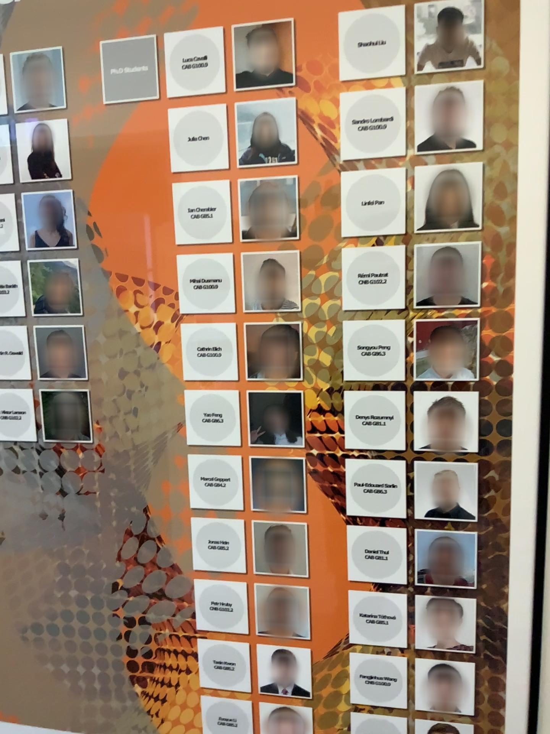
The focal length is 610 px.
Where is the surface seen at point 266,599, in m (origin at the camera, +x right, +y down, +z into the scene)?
(-0.01, 0.33, 0.83)

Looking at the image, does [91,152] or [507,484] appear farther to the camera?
[91,152]

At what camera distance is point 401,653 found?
800 millimetres

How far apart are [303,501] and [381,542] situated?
0.11 meters

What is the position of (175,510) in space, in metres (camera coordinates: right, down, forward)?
(-0.14, 0.21, 0.84)

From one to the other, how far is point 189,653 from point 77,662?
181 millimetres

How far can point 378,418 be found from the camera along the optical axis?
2.50 feet

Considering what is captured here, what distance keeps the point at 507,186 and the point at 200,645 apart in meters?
0.72

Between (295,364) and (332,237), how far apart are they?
0.53ft

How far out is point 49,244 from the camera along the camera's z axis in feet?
2.70

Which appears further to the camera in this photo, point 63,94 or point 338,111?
point 63,94

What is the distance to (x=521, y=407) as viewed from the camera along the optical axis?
2.38 ft

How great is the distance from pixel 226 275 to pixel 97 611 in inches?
20.6

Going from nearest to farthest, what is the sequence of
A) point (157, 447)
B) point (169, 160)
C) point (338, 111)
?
point (338, 111)
point (169, 160)
point (157, 447)

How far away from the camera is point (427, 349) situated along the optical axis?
0.74m

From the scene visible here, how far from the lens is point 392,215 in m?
0.73

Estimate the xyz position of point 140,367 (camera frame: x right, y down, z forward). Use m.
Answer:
(-0.18, 0.01, 0.82)

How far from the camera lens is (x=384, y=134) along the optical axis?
714 millimetres

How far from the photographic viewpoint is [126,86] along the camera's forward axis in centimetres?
77

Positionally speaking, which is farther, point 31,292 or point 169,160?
point 31,292

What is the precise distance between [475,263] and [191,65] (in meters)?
0.42

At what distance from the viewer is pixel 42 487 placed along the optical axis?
34.6 inches

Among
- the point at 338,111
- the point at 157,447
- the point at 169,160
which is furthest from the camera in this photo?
the point at 157,447
